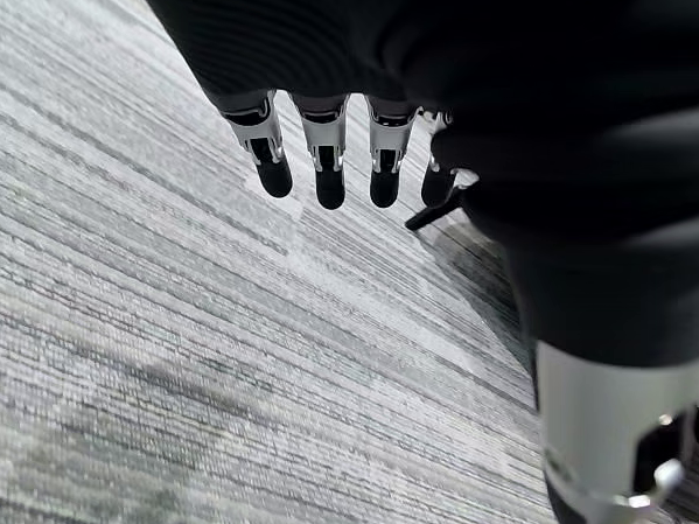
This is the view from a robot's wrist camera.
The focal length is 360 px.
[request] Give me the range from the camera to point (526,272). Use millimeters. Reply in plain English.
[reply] The camera sees point (526,272) at a depth of 65 mm.
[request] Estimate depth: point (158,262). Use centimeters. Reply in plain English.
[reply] Looking through the camera, point (158,262) is about 30.9 cm away.
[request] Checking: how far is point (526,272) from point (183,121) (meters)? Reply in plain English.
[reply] Between point (526,272) and point (183,121), the distance is 0.476 m.
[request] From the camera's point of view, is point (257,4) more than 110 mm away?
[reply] Nope
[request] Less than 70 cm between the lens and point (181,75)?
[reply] Yep
